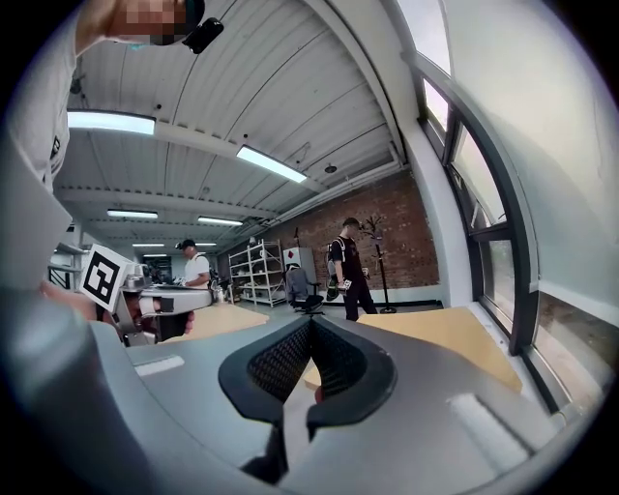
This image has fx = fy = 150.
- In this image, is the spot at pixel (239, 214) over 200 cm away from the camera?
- Yes
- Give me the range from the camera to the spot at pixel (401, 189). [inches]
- About 95.9 in
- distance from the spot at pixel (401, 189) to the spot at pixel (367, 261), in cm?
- About 161.9 cm
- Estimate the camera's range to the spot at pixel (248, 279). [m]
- About 5.423 m
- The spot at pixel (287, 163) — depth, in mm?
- About 2454 mm
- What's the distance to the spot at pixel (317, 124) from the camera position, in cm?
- About 167.0 cm
